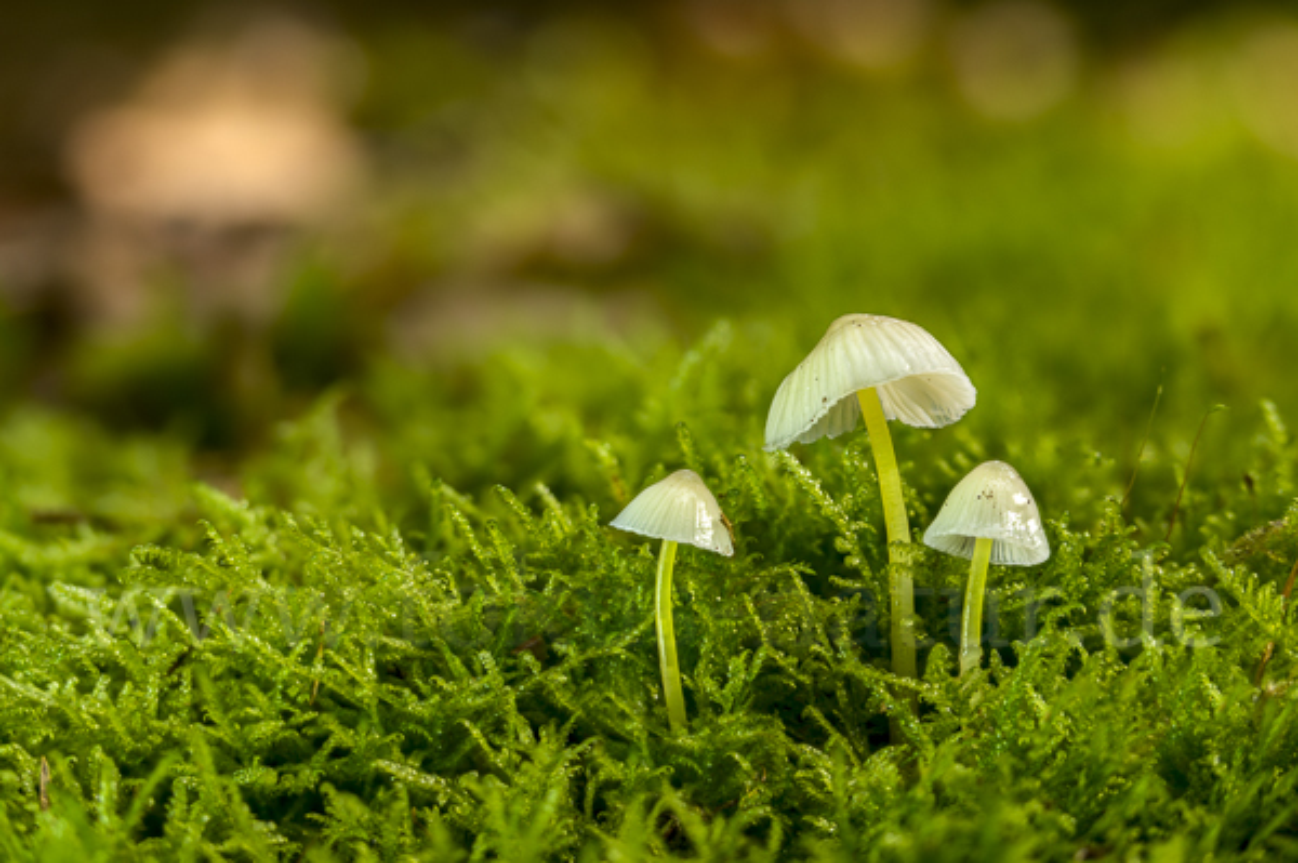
The camera sees the slender stalk at pixel <892, 533> at a depth of 8.6 centimetres.
